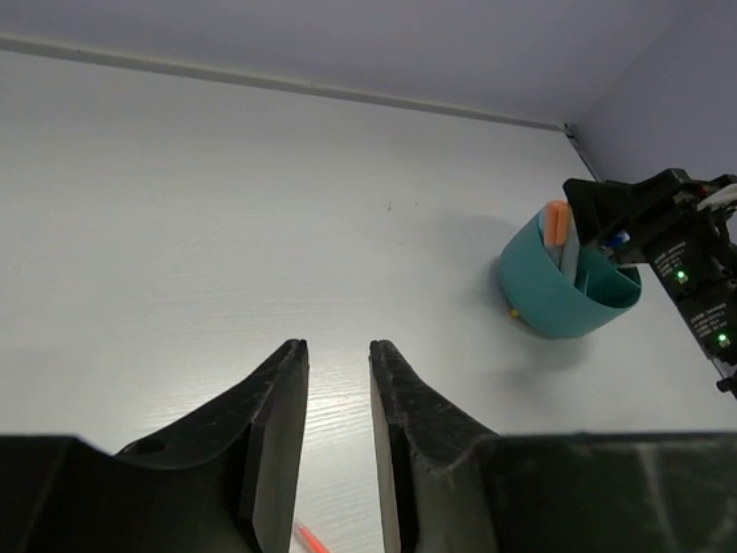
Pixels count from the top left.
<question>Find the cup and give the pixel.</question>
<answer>(565, 298)</answer>
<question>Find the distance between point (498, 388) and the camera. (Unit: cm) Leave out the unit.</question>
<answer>54.4</answer>
